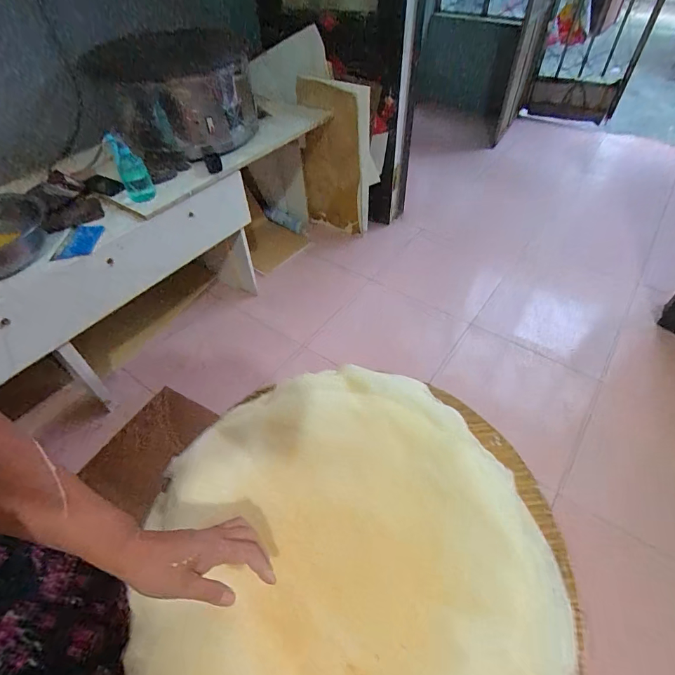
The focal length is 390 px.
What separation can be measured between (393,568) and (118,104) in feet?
5.10

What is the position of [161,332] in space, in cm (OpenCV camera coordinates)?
(-74.4, -2.2, 165.5)

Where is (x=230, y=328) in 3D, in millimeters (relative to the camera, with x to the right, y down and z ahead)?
(-503, -45, 1844)

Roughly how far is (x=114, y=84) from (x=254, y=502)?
55.11 inches

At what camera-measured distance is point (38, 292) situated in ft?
3.35

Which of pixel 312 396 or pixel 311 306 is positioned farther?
pixel 311 306

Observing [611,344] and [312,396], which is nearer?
[312,396]

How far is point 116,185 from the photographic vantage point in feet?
4.01

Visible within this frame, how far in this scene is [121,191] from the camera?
3.975 feet

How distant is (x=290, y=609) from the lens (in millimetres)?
498

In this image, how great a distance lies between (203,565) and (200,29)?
1.43 metres

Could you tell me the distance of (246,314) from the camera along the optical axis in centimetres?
192.5

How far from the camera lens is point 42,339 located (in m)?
1.01

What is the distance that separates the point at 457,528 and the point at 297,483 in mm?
245

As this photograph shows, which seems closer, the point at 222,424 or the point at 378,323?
the point at 222,424

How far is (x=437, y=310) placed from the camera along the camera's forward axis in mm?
1815

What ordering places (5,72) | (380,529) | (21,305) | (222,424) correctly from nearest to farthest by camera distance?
(380,529)
(222,424)
(21,305)
(5,72)

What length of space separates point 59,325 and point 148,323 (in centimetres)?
59.4

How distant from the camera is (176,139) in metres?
1.32

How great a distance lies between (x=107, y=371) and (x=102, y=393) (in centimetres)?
14.0

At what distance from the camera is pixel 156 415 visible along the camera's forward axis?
4.581ft

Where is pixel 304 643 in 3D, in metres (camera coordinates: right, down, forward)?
(-0.040, 0.370, 0.475)

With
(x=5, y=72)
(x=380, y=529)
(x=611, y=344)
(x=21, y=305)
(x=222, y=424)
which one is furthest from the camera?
(x=611, y=344)
